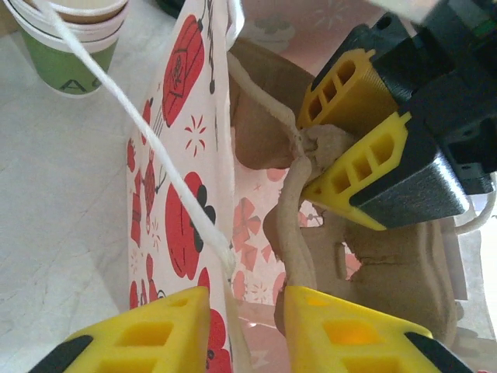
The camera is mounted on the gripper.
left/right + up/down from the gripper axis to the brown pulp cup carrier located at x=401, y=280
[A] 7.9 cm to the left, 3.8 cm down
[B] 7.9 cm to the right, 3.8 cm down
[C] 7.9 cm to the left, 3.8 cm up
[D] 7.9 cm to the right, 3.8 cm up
[B] 7.9 cm to the right, 3.8 cm down
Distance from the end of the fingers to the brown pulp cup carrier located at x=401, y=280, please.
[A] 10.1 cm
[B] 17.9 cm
[A] 10.1 cm
